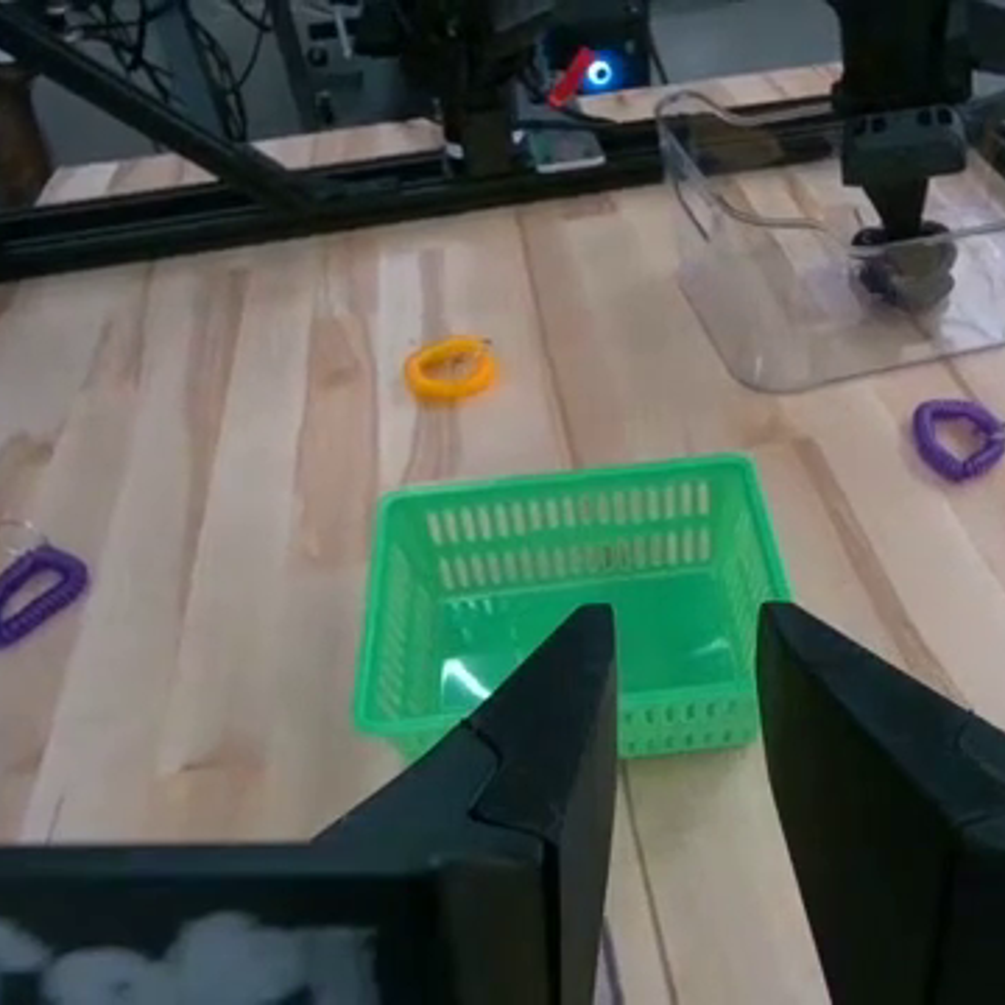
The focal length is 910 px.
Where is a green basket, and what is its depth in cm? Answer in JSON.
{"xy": [643, 540], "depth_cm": 39.1}
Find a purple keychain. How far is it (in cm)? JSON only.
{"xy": [43, 559], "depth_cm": 42.6}
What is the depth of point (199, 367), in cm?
54.0
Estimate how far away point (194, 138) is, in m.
0.60
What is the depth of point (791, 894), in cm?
30.2
